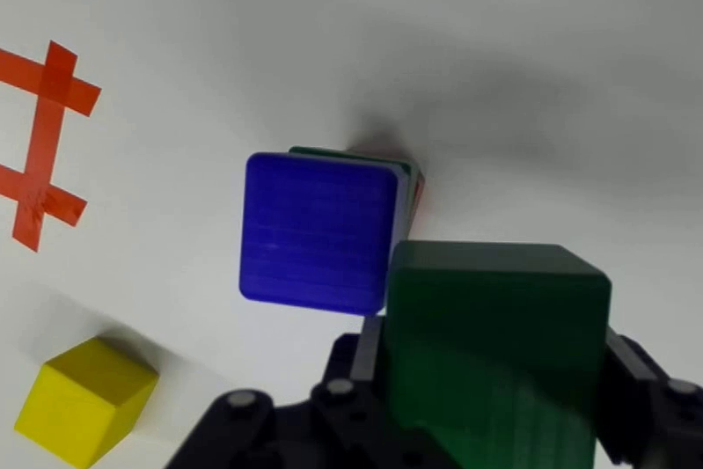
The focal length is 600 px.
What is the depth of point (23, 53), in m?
0.352
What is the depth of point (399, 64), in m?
0.322
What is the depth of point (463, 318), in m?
0.142
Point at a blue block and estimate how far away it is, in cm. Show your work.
Position in the image: (318, 210)
Endpoints: (308, 307), (324, 159)
Span in pixels = √((324 − 308)² + (307 − 159)²) = 149 px
True span ≈ 4.9 cm
Distance = focal length × true span ÷ span in pixels = 600 × 4.9 ÷ 149 = 19.7 cm
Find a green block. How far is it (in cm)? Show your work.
Position in the image: (498, 307)
Endpoints: (388, 352), (601, 365)
Span in pixels = √((601 − 388)² + (365 − 352)²) = 213 px
True span ≈ 5.0 cm
Distance = focal length × true span ÷ span in pixels = 600 × 5.0 ÷ 213 = 14.1 cm
